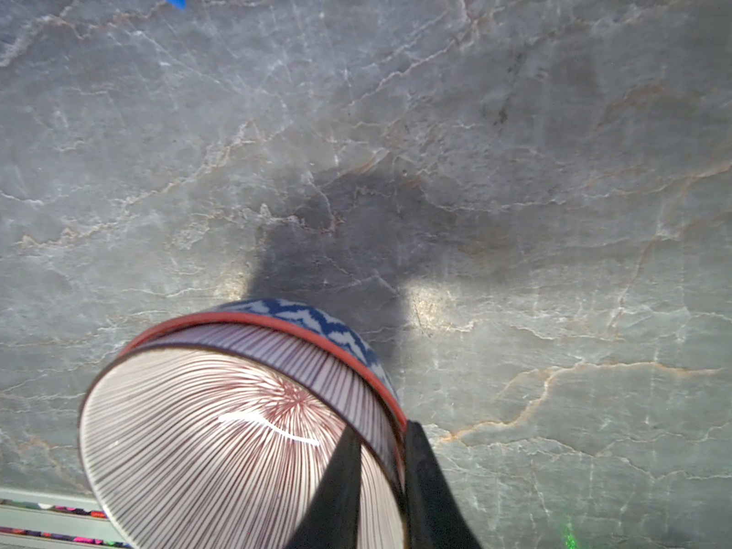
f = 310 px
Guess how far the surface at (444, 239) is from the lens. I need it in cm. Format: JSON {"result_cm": 13.8}
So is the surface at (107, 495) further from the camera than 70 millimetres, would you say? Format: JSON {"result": true}
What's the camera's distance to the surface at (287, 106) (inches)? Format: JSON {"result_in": 5.0}
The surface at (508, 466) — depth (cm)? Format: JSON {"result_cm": 17.8}
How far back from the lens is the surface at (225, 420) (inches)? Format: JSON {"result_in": 5.8}
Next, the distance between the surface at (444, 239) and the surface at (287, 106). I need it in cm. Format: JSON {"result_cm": 8.5}
